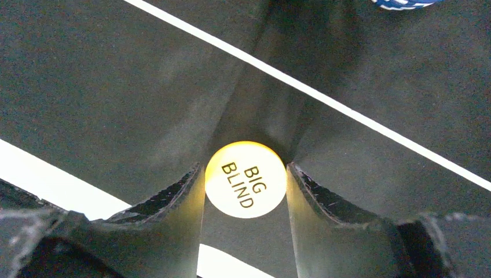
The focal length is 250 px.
Question: Along the viewing direction, how far away is the yellow disc (millimetres)? Roughly is fine. Digits only.
Answer: 147

